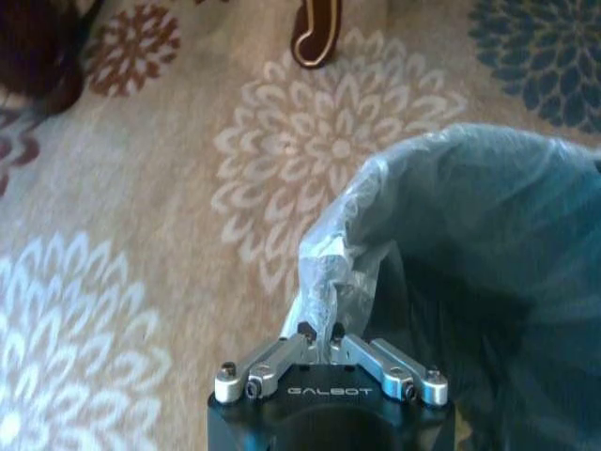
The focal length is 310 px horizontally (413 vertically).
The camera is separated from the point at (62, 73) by 62 cm.
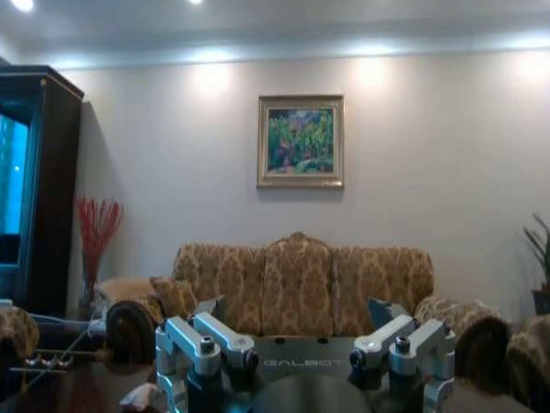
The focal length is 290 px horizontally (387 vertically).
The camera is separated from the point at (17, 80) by 256 cm.
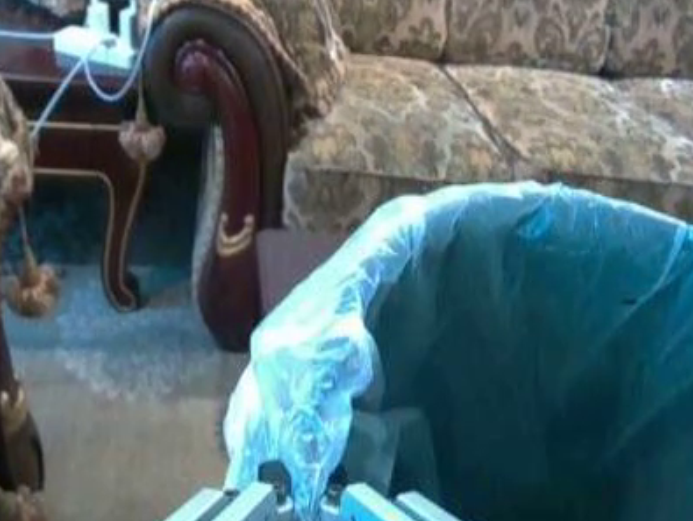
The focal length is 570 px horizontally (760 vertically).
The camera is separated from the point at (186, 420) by 129 cm.
